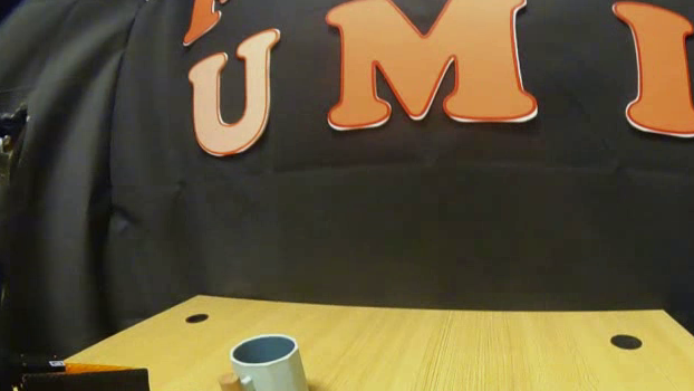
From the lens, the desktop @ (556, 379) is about 12.6 in away.
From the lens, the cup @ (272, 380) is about 11.7 in away.
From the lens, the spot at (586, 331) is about 17.1 in away.
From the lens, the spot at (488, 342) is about 18.0 in away.
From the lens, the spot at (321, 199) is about 28.1 in away.
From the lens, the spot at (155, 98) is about 37.0 in away.
